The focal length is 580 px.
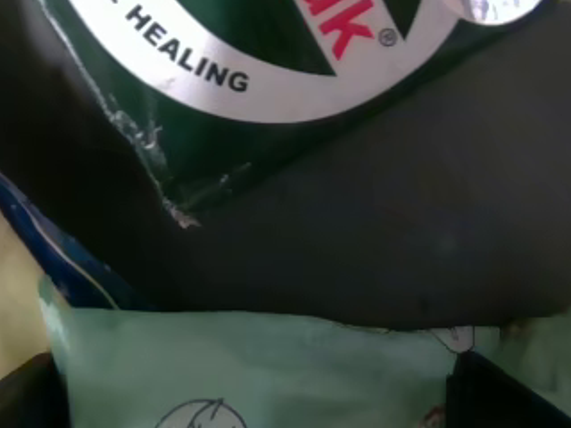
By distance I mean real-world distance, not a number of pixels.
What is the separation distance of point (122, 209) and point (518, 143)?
0.07 m

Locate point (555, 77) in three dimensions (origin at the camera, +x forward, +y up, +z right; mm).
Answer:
(107, 25, 49)

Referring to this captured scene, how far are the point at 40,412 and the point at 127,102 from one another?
4.9 cm

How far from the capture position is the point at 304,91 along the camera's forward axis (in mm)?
73

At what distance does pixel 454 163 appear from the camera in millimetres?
108

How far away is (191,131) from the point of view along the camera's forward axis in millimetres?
73

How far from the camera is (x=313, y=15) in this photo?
0.07 meters

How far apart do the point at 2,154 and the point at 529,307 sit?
0.336ft

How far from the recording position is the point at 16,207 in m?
0.08

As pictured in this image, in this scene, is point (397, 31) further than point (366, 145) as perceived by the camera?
No

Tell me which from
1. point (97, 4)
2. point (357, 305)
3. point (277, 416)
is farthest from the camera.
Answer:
point (357, 305)

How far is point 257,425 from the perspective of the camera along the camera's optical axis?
0.281 feet

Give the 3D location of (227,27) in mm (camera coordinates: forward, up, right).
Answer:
(69, 23, -7)

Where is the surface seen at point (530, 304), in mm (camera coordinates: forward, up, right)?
(120, -18, 49)

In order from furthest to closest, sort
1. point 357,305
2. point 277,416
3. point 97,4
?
point 357,305
point 277,416
point 97,4

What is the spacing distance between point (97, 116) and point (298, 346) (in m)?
0.05

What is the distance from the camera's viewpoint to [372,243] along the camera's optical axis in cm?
10.9

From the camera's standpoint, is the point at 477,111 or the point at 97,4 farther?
the point at 477,111

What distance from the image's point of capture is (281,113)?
0.07 m

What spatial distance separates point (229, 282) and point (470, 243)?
4.7cm

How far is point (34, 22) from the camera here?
3.16 inches

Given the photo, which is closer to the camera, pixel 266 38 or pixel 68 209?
pixel 266 38

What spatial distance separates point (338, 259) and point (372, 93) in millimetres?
40
